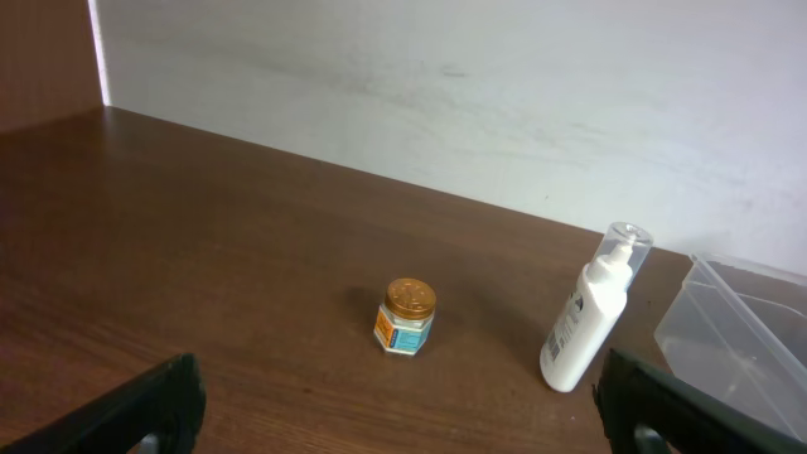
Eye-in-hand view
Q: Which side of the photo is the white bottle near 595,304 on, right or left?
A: right
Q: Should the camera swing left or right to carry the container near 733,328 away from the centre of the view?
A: left
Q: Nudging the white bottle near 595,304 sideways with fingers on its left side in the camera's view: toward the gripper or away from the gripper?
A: away from the gripper
